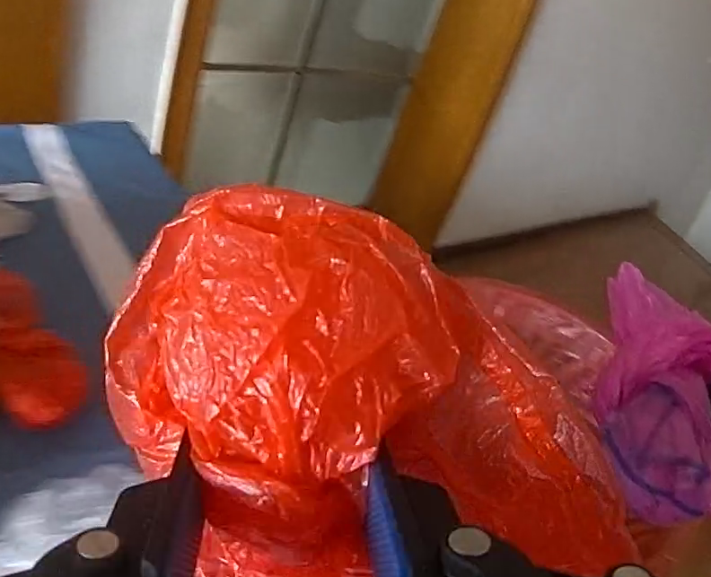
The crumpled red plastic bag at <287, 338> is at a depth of 0.098 m.
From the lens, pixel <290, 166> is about 1.638 m away.
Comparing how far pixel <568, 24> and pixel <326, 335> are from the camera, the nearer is pixel <326, 335>.
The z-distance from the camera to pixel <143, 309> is 0.113 m.
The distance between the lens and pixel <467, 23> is 1.492 m.
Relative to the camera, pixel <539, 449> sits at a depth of 0.114 m.
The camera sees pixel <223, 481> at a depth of 0.092 m.
